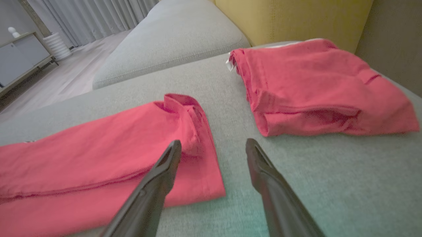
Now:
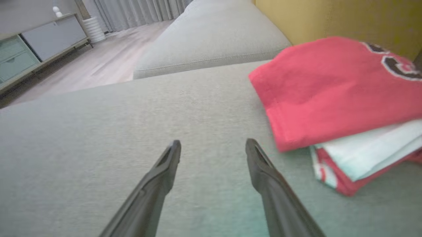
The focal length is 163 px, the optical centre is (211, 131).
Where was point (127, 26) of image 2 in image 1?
[93, 39]
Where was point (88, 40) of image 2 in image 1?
[52, 58]
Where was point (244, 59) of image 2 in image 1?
[201, 57]
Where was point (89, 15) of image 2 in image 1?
[50, 32]
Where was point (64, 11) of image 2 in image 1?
[21, 31]
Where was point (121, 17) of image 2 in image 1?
[85, 30]
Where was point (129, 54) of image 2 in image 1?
[97, 67]
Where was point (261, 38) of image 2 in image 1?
[216, 34]
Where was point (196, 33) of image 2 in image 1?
[153, 37]
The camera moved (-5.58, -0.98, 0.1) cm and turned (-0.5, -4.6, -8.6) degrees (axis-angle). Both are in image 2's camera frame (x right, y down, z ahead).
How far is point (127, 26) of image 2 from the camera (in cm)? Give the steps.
Same point in image 1: (93, 39)
Lens distortion: small
Without the rotation = (93, 39) rotated by (0.5, 4.6, 8.6) degrees = (125, 27)
Parallax in x = 125 − 127 = -2 px, too small to triangulate
Depth by eye ≈ 316.7 cm
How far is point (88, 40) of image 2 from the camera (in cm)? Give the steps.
Same point in image 1: (52, 58)
Lens distortion: too large to triangulate
Depth by eye ≈ 241.5 cm
